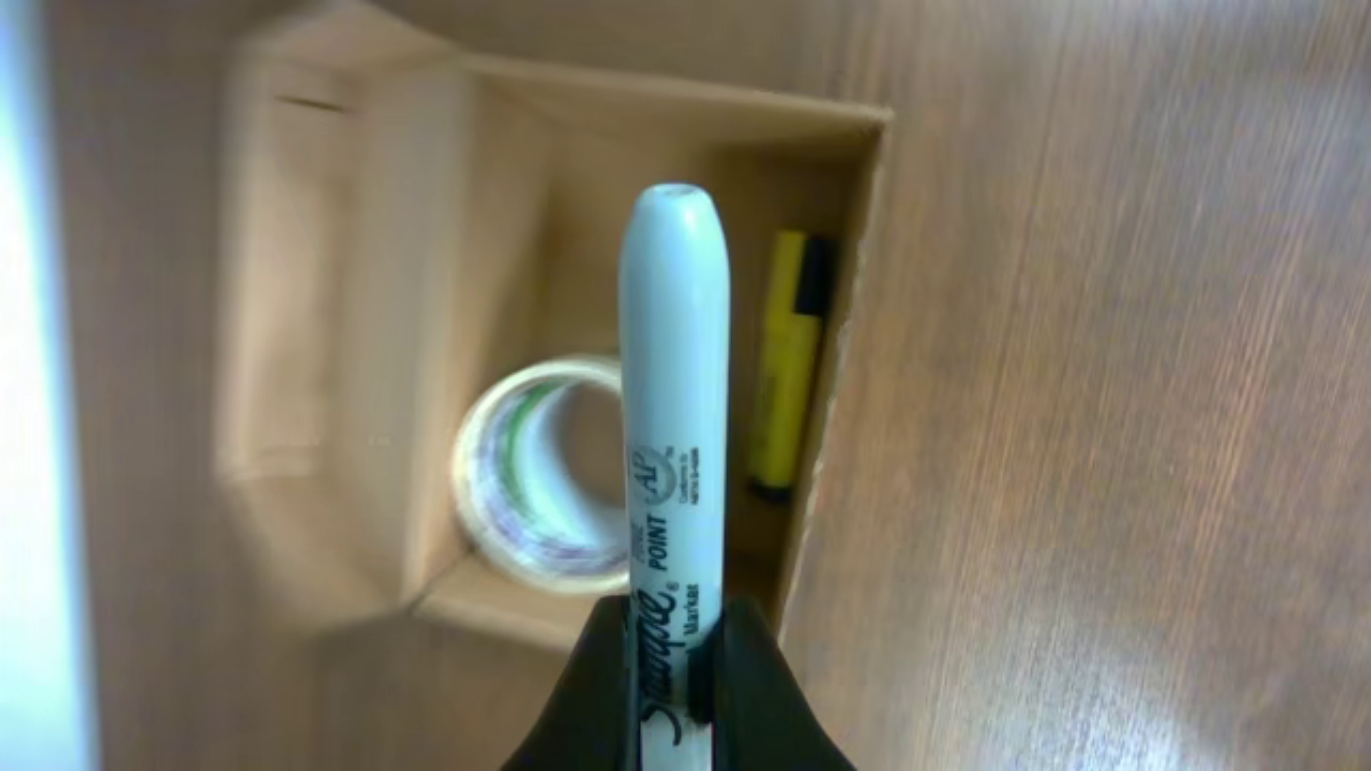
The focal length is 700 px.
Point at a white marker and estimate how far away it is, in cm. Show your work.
Position in the image: (673, 260)
Edge pixels: (626, 477), (722, 477)
Span in pixels = 722 − 626 = 96 px
True span ≈ 1.1 cm
Distance = focal length × true span / span in pixels = 700 × 1.1 / 96 = 8.0 cm
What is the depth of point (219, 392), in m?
0.358
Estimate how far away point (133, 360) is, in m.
0.362
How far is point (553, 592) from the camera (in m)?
0.272
